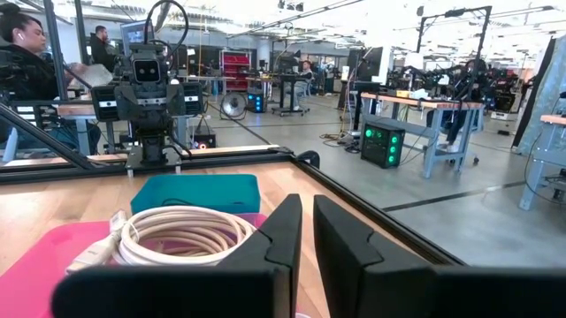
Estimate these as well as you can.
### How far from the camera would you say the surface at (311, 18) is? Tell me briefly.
Maybe 535 centimetres.

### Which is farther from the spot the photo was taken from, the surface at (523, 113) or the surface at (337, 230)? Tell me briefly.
The surface at (523, 113) sits farther back.

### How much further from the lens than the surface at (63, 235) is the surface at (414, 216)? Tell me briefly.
The surface at (414, 216) is farther by 202 centimetres.

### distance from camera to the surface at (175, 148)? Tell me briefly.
76 centimetres.

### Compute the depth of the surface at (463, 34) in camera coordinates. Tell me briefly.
Somewhere near 426 centimetres.

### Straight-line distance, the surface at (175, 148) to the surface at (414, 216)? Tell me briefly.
Straight line: 217 centimetres.

